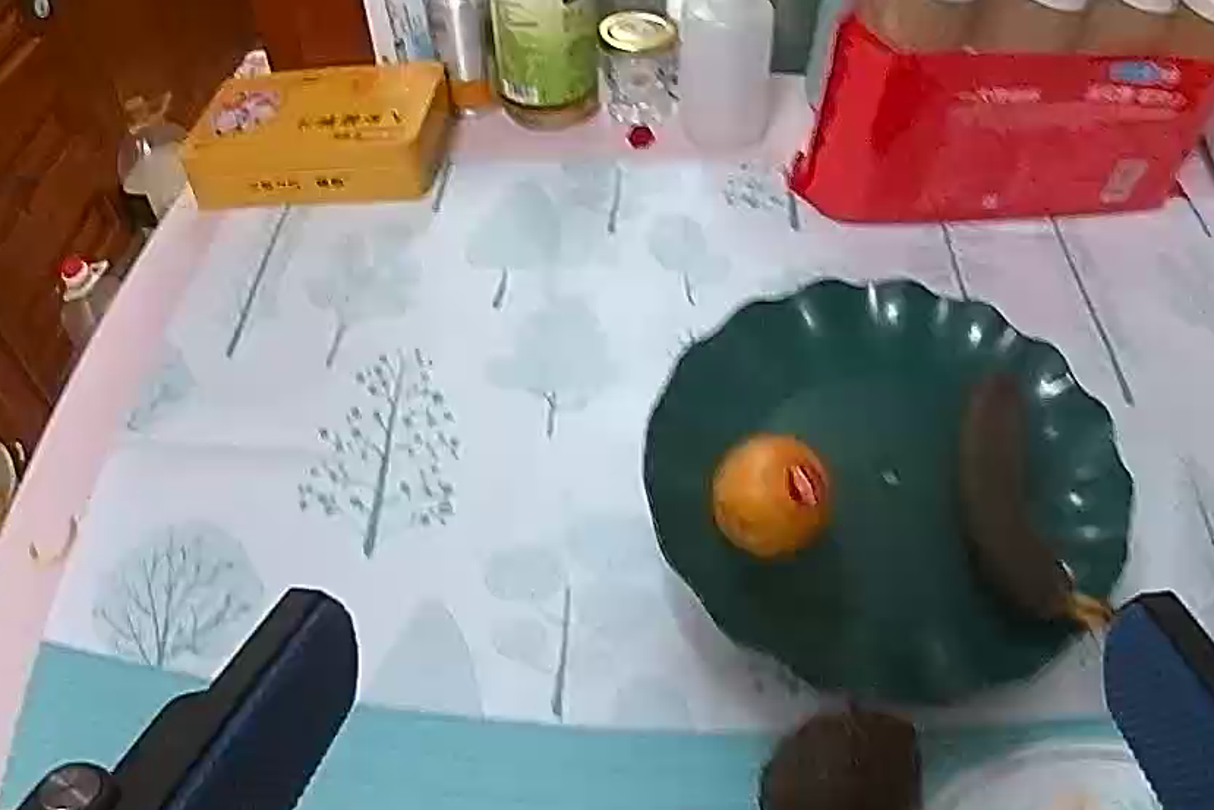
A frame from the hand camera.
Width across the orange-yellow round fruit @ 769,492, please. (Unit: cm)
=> ~5.0 centimetres
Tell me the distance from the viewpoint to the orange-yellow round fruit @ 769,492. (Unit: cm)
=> ~37.4 centimetres
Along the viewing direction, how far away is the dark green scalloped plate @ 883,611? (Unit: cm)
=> ~38.8 centimetres
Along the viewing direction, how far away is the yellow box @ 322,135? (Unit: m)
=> ~0.541 metres
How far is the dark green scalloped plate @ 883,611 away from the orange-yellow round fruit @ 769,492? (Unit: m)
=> ~0.079 metres
